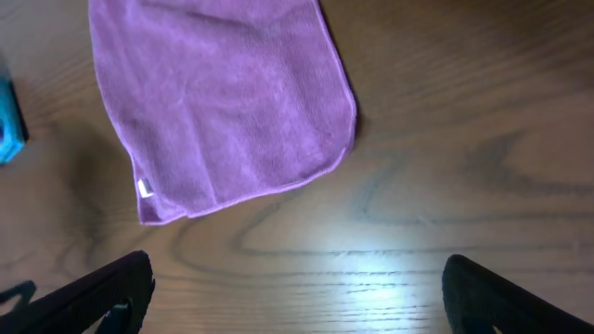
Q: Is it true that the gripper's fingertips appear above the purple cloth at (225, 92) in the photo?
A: No.
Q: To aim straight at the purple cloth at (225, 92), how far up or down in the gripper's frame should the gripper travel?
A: It's 0.6 inches up.
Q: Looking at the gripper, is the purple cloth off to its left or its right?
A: For the purple cloth, it's left.
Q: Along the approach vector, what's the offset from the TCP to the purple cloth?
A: Around 8.7 inches to go.
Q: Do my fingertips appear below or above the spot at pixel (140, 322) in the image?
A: The fingertips appear above the spot at pixel (140, 322) in the image.
